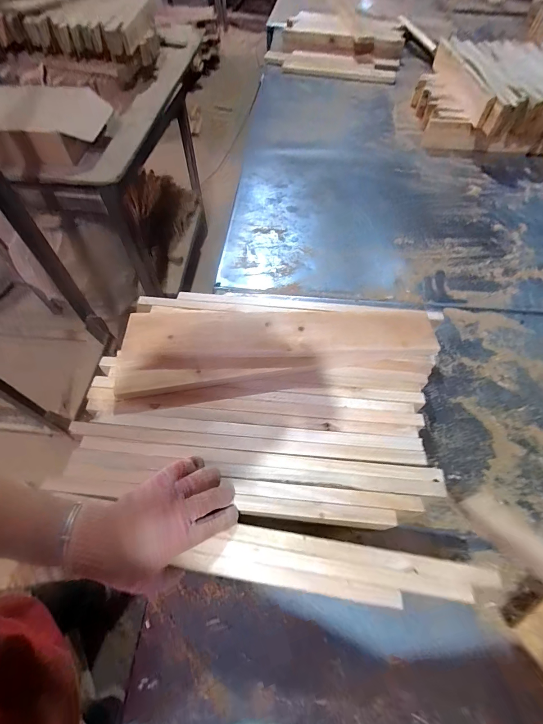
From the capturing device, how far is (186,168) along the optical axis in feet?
5.297

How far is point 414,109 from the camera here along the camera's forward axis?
1195mm

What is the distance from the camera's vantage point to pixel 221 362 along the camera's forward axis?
19.50 inches

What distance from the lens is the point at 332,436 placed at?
0.467m

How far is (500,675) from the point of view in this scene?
0.397m

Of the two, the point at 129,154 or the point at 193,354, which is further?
the point at 129,154

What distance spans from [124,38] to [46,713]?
73.42 inches

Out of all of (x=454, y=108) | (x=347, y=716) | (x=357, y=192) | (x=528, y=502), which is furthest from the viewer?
(x=454, y=108)

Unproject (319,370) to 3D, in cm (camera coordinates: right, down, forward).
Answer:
(7.6, 1.4, 51.0)

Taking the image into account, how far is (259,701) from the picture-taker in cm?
37.6

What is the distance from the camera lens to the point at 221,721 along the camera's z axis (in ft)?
1.212

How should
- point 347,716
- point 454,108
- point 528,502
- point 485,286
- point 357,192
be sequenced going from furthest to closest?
point 454,108
point 357,192
point 485,286
point 528,502
point 347,716

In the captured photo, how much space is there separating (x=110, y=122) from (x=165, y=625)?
53.94 inches

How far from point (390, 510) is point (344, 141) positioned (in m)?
1.095

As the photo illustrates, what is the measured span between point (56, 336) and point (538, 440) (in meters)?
1.748

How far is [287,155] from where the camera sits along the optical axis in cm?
104.5

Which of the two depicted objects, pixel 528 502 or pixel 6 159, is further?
pixel 6 159

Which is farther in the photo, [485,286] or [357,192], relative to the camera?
[357,192]

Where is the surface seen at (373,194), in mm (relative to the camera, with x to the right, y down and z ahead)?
(294, -483, 920)

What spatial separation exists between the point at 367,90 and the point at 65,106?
3.484 feet

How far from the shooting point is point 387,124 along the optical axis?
1.140 meters

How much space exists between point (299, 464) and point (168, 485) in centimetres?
17.3

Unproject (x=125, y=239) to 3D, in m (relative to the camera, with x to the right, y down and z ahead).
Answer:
(-0.580, -0.485, 1.266)
